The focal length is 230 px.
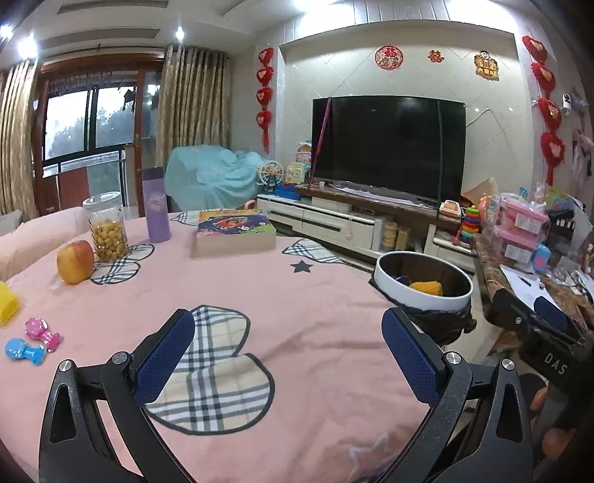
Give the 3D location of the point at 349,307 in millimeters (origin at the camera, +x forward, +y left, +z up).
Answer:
(324, -94, -93)

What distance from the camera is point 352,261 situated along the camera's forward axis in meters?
1.55

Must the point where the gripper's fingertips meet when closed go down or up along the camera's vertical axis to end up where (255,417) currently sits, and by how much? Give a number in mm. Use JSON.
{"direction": "down", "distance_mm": 119}

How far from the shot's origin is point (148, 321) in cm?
26.4

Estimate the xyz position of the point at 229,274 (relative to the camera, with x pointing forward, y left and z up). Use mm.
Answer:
(405, 102, -54)

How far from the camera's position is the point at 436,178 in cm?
118.2

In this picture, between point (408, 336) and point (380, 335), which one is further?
point (380, 335)

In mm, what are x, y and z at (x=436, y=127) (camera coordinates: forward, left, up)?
(1073, -941, 734)

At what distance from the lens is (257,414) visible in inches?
6.44

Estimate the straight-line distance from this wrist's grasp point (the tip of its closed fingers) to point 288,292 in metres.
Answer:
0.23

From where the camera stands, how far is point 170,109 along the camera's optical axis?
2.03m

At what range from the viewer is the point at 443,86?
41.54 inches

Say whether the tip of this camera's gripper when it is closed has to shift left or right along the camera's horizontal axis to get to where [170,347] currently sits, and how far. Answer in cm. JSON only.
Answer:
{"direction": "left", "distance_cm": 4.7}

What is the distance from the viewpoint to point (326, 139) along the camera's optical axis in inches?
64.94

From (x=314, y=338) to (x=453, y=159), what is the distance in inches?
56.44

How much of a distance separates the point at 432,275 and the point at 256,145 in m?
2.40

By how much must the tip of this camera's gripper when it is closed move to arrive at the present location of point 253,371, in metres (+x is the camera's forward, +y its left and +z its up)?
(0.082, 0.034, -0.098)

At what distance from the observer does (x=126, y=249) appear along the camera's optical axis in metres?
0.45

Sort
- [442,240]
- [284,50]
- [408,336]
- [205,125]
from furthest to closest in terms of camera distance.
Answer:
1. [205,125]
2. [284,50]
3. [442,240]
4. [408,336]

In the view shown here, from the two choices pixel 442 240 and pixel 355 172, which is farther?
pixel 355 172

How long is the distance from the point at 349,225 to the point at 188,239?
119.4cm

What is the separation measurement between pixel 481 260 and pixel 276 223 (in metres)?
1.68

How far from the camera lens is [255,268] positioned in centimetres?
43.2

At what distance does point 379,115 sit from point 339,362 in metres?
1.61

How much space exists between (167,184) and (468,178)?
2723mm

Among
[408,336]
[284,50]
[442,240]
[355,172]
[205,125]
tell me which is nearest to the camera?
[408,336]
